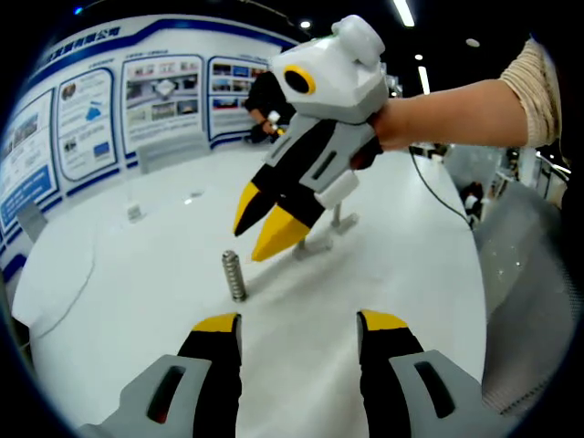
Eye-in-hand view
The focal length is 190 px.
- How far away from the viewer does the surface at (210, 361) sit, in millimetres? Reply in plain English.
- From the viewpoint of this photo, the surface at (210, 361) is 58 millimetres away.
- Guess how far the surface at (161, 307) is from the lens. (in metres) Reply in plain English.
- The surface at (161, 307) has a depth from the camera of 0.158 metres.
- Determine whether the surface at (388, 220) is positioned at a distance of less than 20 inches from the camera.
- yes
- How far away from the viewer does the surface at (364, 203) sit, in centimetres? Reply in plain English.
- Seen from the camera, the surface at (364, 203) lies at a depth of 38.8 centimetres.
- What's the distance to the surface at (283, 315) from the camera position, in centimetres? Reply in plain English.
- The surface at (283, 315) sits 16.7 centimetres from the camera.
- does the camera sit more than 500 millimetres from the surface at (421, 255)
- no
